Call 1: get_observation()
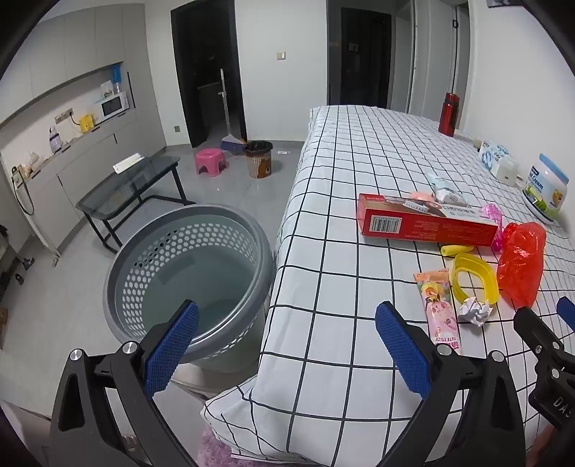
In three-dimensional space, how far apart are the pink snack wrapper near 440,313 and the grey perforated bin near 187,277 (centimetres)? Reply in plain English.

The distance from the pink snack wrapper near 440,313 to the grey perforated bin near 187,277 is 44.3 cm.

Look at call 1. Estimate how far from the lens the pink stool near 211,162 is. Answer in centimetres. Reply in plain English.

The camera is separated from the pink stool near 211,162 by 184.6 cm.

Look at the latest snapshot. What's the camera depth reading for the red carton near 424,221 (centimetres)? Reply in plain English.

The depth of the red carton near 424,221 is 22.0 cm.

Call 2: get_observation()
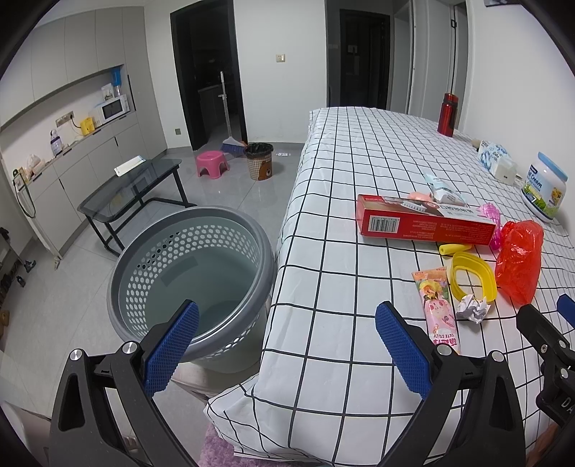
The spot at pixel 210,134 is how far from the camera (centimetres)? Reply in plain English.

From the lens, the spot at pixel 210,134 is about 287.1 cm away.

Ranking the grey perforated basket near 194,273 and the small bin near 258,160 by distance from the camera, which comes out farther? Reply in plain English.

Between the grey perforated basket near 194,273 and the small bin near 258,160, the more distant from the lens is the small bin.

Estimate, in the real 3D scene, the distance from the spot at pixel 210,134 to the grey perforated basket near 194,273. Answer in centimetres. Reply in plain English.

The straight-line distance between the spot at pixel 210,134 and the grey perforated basket near 194,273 is 309.3 cm.

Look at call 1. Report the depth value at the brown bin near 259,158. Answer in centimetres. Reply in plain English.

Relative to the camera, the brown bin near 259,158 sits at a depth of 170.6 cm.

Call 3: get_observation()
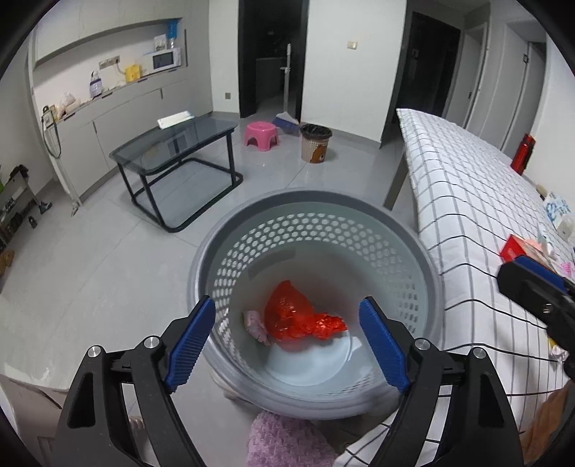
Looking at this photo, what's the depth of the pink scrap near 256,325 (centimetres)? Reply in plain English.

The distance between the lens and the pink scrap near 256,325 is 32.8 cm.

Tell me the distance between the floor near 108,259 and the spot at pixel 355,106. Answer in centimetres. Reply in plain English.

The distance from the floor near 108,259 to the spot at pixel 355,106 is 249.0 cm.

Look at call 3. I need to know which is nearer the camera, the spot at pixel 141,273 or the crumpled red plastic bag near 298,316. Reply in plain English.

Of the spot at pixel 141,273 and the crumpled red plastic bag near 298,316, the shallower in depth is the crumpled red plastic bag near 298,316.

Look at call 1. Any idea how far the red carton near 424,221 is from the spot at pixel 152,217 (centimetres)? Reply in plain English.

The real-world distance between the red carton near 424,221 and the spot at pixel 152,217 is approximately 182.7 cm.

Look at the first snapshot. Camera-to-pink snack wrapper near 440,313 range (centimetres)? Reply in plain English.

From the look of it, the pink snack wrapper near 440,313 is 16.1 cm from the camera.

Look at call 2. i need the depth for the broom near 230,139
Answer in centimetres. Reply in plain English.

From where the picture was taken, the broom near 230,139 is about 208.7 cm away.

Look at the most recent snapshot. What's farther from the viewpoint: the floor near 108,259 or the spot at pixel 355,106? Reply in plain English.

Between the spot at pixel 355,106 and the floor near 108,259, the one that lies farther from the camera is the spot at pixel 355,106.

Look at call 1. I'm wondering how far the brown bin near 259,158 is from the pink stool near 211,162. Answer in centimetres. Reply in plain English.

In the real scene, the pink stool near 211,162 and the brown bin near 259,158 are separated by 49.0 cm, point to point.

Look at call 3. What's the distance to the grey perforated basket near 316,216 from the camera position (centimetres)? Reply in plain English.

The distance between the camera and the grey perforated basket near 316,216 comes out to 31.0 cm.

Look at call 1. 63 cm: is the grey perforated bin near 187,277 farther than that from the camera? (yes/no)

No

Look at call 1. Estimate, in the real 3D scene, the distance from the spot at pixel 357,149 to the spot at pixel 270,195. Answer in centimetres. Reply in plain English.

The distance separating the spot at pixel 357,149 and the spot at pixel 270,195 is roughly 123.7 cm.

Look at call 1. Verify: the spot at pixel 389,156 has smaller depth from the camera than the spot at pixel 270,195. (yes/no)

Yes

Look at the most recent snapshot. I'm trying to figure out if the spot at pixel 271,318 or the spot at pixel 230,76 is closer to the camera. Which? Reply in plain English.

In the depth comparison of the spot at pixel 271,318 and the spot at pixel 230,76, the closer one is the spot at pixel 271,318.

